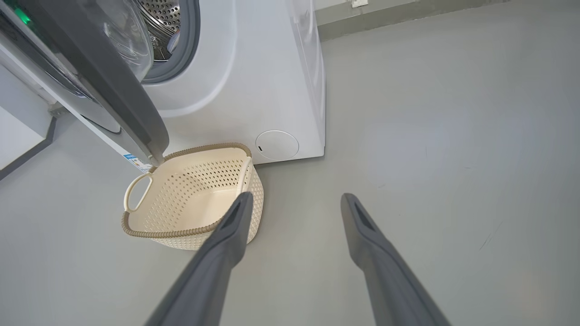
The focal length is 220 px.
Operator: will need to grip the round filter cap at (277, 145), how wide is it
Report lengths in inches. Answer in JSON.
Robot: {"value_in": 4.1}
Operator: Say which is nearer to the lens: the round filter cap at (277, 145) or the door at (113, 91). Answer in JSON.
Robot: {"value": "door"}
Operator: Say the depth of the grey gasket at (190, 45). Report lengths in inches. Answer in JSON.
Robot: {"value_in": 15.4}
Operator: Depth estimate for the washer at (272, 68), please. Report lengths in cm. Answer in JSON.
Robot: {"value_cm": 38.9}
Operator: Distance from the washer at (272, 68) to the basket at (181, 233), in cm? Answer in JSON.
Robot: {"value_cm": 32.0}
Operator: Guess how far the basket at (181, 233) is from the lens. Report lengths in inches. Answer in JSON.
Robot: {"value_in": 14.2}
